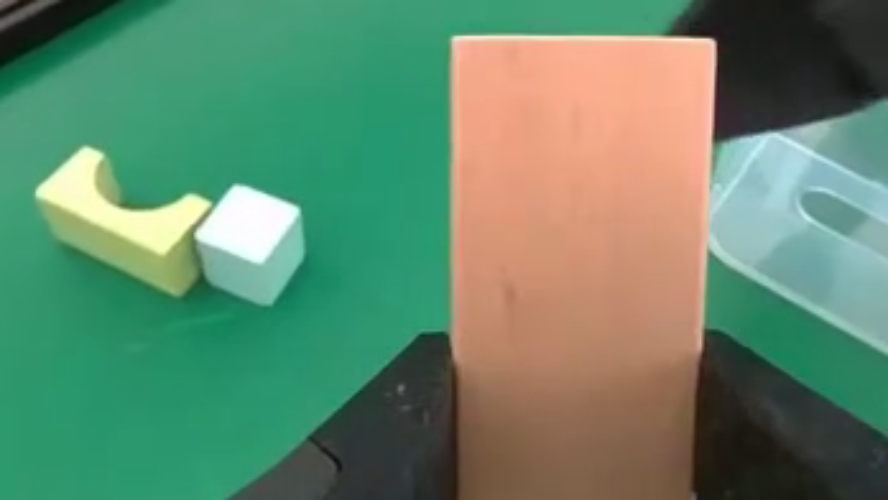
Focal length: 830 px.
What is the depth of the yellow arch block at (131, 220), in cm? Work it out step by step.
Physical size ~ 6.3 cm
Edge pixels: (43, 181), (192, 248)
Apparent size = sqrt((192 - 43)**2 + (248 - 181)**2) = 163 px
Depth = focal length * physical size / apparent size = 830 * 6.3 / 163 = 32.1 cm
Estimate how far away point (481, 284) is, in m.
0.094
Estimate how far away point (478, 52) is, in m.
0.089
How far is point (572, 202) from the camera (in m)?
0.092
